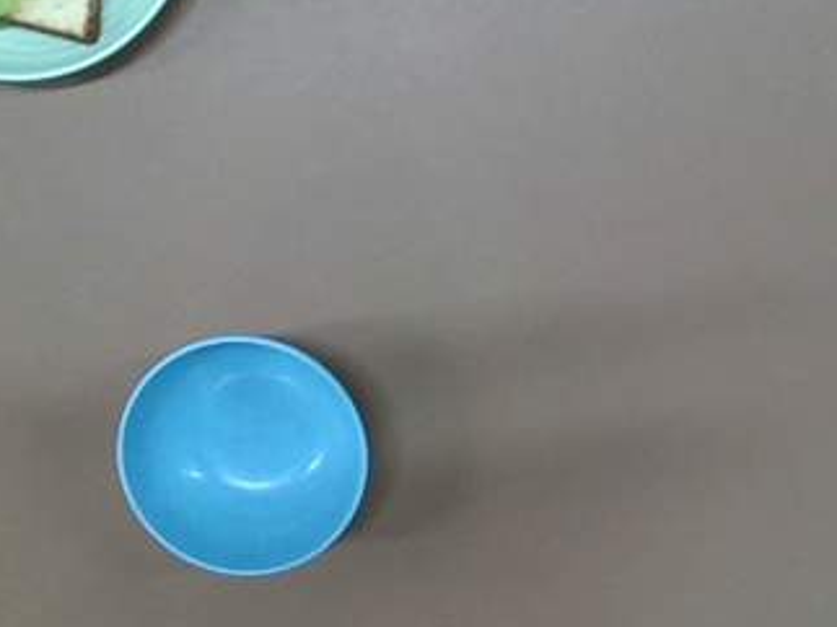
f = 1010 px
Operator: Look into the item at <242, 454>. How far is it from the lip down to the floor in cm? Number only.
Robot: 4
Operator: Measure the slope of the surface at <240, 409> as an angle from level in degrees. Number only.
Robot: 9
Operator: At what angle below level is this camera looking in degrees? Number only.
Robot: 79
